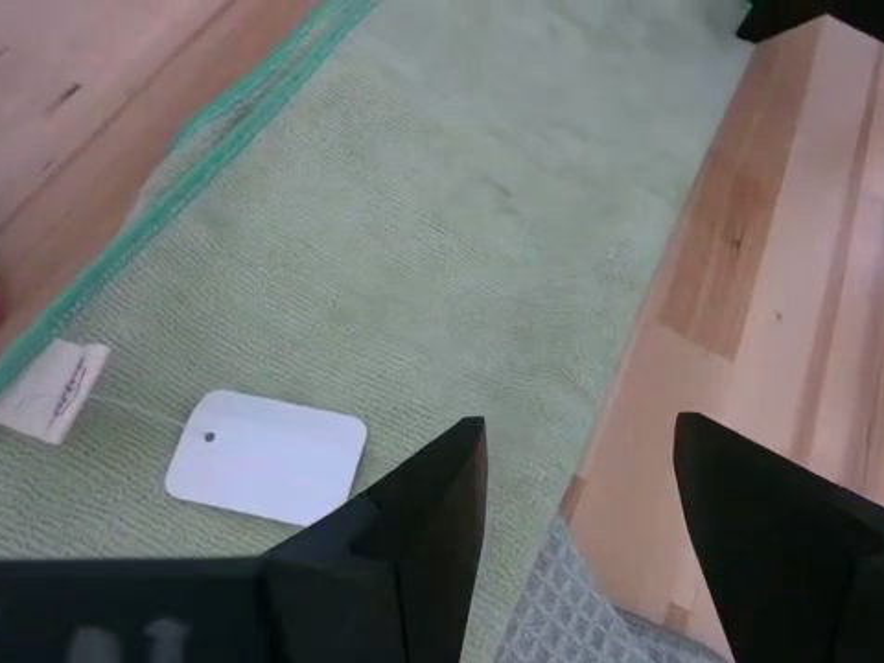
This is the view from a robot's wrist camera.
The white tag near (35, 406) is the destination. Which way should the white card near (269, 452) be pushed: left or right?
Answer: Left.
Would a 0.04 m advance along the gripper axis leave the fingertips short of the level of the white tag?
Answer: Yes.
